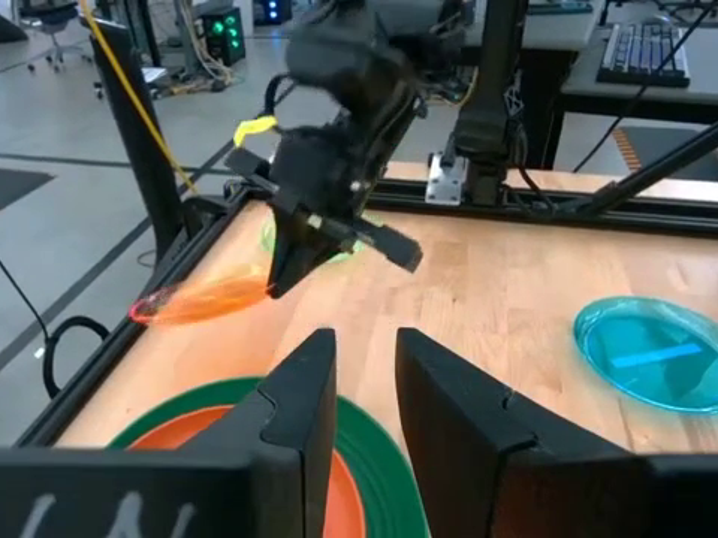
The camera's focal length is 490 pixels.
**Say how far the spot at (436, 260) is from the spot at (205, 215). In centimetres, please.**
Approx. 34.7 centimetres.

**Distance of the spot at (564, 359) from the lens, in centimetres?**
Approx. 50.3 centimetres.

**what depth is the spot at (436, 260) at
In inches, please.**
Approx. 25.4 inches.

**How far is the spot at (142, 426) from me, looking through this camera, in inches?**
Approx. 14.6 inches.

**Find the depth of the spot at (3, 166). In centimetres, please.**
Approx. 311.3 centimetres.

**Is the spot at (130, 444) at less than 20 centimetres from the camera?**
Nope.

